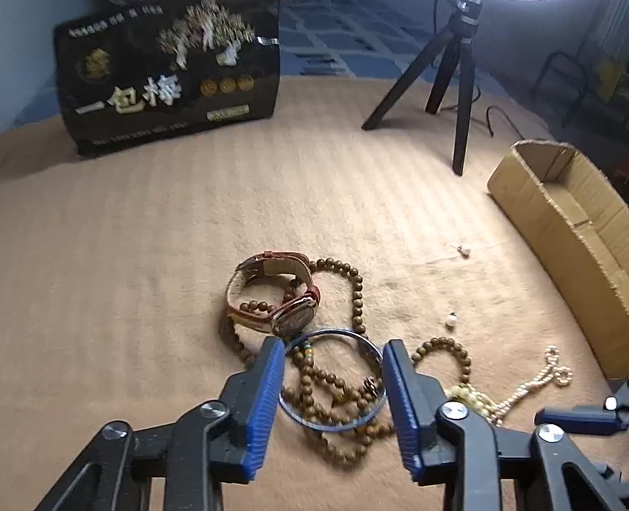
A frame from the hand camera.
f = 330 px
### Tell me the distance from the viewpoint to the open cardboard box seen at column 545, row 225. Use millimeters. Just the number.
253

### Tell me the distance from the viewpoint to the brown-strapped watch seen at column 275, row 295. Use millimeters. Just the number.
228

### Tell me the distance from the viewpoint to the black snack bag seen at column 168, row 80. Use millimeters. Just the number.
274

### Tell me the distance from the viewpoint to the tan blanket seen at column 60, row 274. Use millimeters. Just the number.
211

